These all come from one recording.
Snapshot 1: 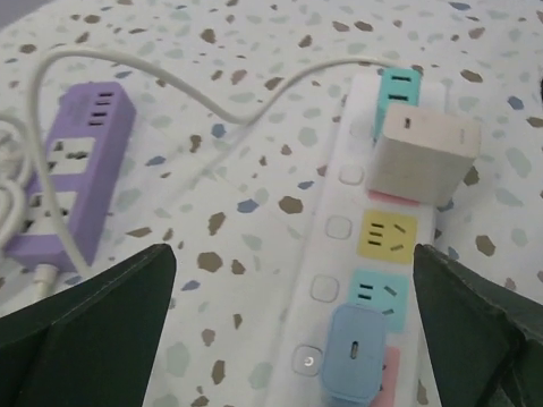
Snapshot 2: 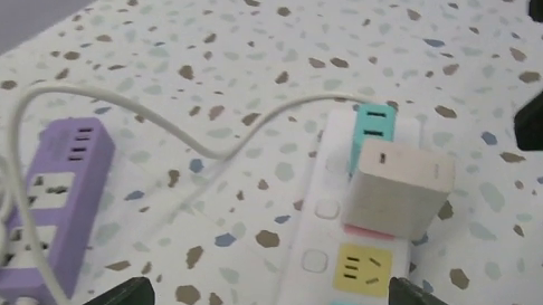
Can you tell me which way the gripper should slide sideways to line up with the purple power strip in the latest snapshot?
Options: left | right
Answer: left
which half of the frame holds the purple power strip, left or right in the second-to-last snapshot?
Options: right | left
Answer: left
